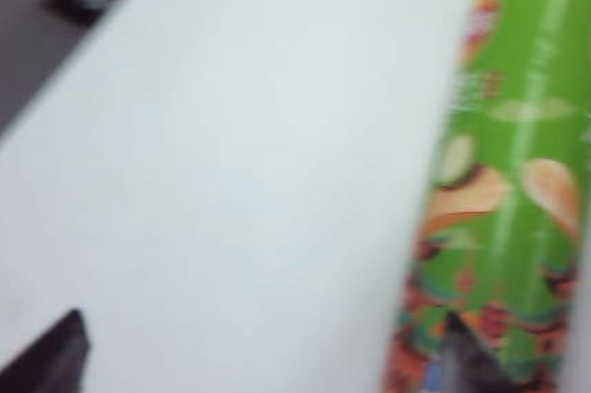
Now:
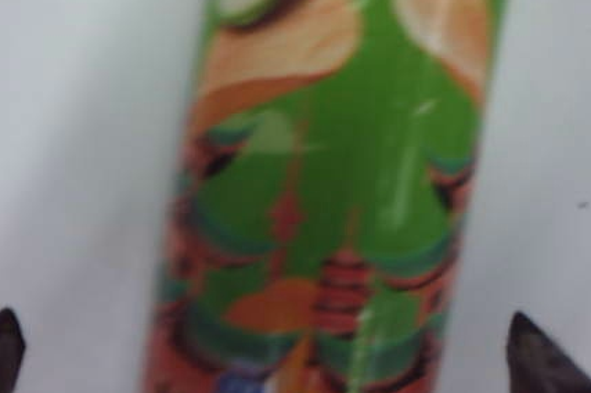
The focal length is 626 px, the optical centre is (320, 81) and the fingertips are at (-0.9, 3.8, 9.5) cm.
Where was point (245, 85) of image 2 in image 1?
[448, 215]
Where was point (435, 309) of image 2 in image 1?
[548, 351]
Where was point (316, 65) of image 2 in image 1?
[484, 206]
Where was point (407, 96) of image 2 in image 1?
[532, 228]
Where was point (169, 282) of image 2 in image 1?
[402, 315]
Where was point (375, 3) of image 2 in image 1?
[515, 180]
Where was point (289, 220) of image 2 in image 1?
[466, 283]
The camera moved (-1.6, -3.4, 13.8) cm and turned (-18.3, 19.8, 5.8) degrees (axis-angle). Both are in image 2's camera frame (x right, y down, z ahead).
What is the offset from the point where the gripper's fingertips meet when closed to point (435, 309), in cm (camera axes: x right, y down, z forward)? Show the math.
Match in image 1: (548, 351)
Lens distortion: small
Without the rotation = (548, 351) rotated by (18.3, -19.8, -5.8) degrees = (326, 115)
Parallax in y = 115 - 309 = -194 px
Pixels from centre = 115 - 81 = 34 px
Depth = (focal length * move down - pixels from centre * move ahead) / parallax = (626 * (-3.4) - 34 * 13.8) / (-194) = (-2128.4 - 469.2) / (-194) = -2597.6 / (-194) = 13.4 cm
Right of the camera = (x - centre x) * depth / focal length = (435 - 320) * 13.4 / 626 = 2.5 cm
Down from the camera = (y - centre y) * depth / focal length = (309 - 81) * 13.4 / 626 = 4.9 cm
From the fingertips = (right, down, depth) - fingertips = (2.5, 4.9, 13.4) - (-0.9, 3.8, 9.5) = (3.4, 1.1, 3.9) cm
If I closed now, would that point be between the fingertips? no
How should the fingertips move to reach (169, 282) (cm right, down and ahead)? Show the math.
Match in image 1: (402, 315)
Lens distortion: small
Without the rotation = (402, 315) rotated by (18.3, -19.8, -5.8) degrees = (196, 107)
Parallax in y = 107 - 282 = -175 px
Pixels from centre = 107 - 81 = 26 px
Depth = (focal length * move down - pixels from centre * move ahead) / parallax = (626 * (-3.4) - 26 * 13.8) / (-175) = (-2128.4 - 358.8) / (-175) = -2487.2 / (-175) = 14.2 cm
Right of the camera = (x - centre x) * depth / focal length = (169 - 320) * 14.2 / 626 = -3.4 cm
Down from the camera = (y - centre y) * depth / focal length = (282 - 81) * 14.2 / 626 = 4.6 cm
From the fingertips = (right, down, depth) - fingertips = (-3.4, 4.6, 14.2) - (-0.9, 3.8, 9.5) = (-2.5, 0.8, 4.7) cm
If I closed now, would that point be between the fingertips? no
